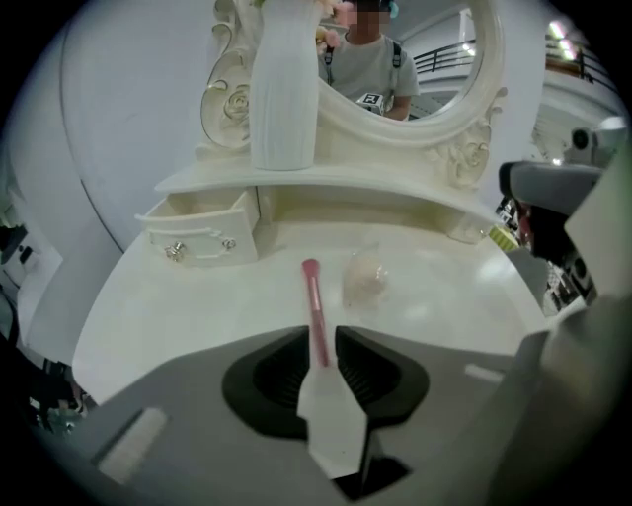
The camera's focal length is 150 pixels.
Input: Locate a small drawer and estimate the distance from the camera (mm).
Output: (198, 236), 136 millimetres
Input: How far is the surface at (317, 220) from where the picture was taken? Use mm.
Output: The depth is 260 millimetres.
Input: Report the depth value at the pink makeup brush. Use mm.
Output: Roughly 158 millimetres.
